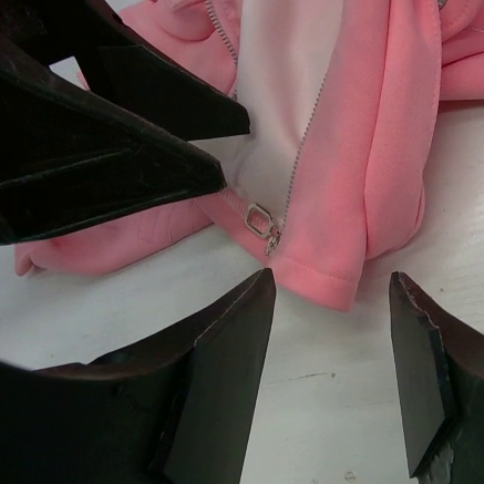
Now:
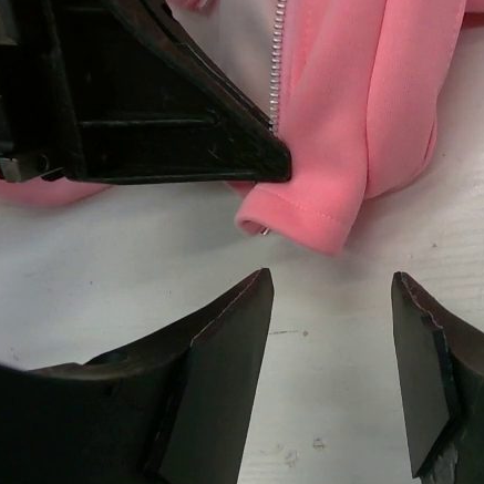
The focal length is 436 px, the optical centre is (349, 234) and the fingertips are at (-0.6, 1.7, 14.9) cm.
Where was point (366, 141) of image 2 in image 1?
[363, 207]
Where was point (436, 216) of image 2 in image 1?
[441, 264]
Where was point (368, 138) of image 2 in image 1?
[365, 205]
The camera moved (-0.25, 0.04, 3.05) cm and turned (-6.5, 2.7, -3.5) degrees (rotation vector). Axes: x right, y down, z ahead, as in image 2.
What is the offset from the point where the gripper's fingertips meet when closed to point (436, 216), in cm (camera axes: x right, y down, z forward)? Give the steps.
Match in image 1: (441, 264)
Lens distortion: small
With the camera's turn undone = (441, 264) rotated by (6.5, -2.7, 3.5) degrees = (419, 219)
Parallax in x = 419 - 436 = -17 px
Pixels from centre = 419 - 349 = 70 px
Depth = (focal length × move right - pixels from centre × move ahead) / parallax = (436 × (-0.25) - 70 × 3.05) / (-17) = (-109 - 213.5) / (-17) = -322.5 / (-17) = 19.0 cm
Right of the camera = (x - centre x) × depth / focal length = (436 - 349) × 19.0 / 436 = 3.8 cm
Down from the camera = (y - centre y) × depth / focal length = (216 - 234) × 19.0 / 436 = -0.8 cm
Offset = (right, down, depth) - fingertips = (3.8, -0.8, 19.0) - (-0.6, 1.7, 14.9) = (4.4, -2.5, 4.1) cm
If I closed now, would that point be between the fingertips? no
